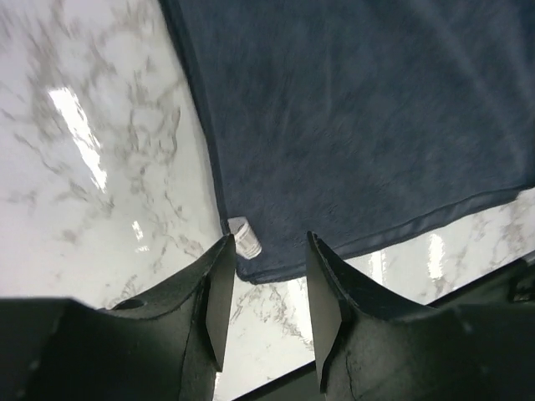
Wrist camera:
> Should the TCP slide left or right to align with the small printed care label?
left
> Should the TCP slide left or right to align with the navy towel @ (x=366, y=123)?
right
> how far forward must the claw go to be level with the small printed care label
[m]
0.033
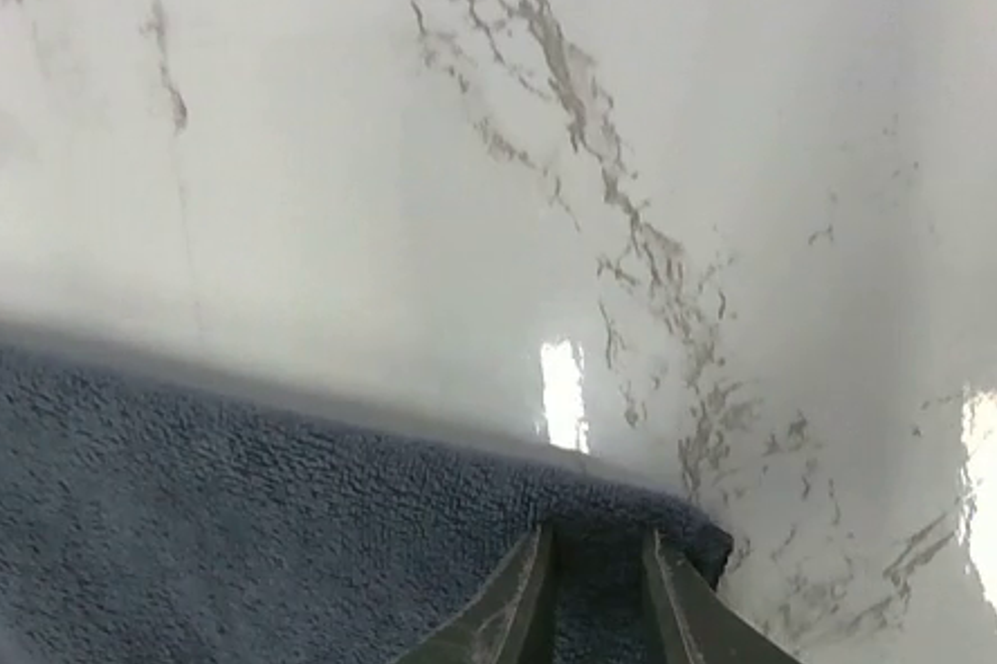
> Should the TCP slide left or right to align with the towel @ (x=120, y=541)?
left
> how far forward must the claw go to be level with the towel
[m]
0.021
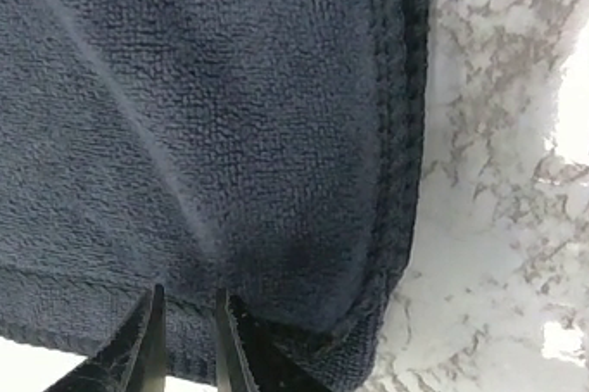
> Should the TCP slide left or right to align with the navy towel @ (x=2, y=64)?
left
> how far forward must the claw go to be level with the navy towel
[m]
0.046
